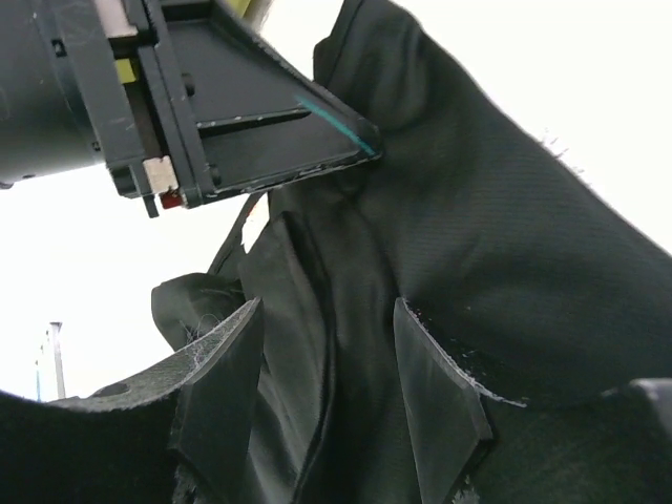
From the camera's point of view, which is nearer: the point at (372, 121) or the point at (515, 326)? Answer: point at (515, 326)
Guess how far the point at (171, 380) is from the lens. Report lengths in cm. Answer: 7.9
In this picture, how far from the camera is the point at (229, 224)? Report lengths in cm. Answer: 26.8
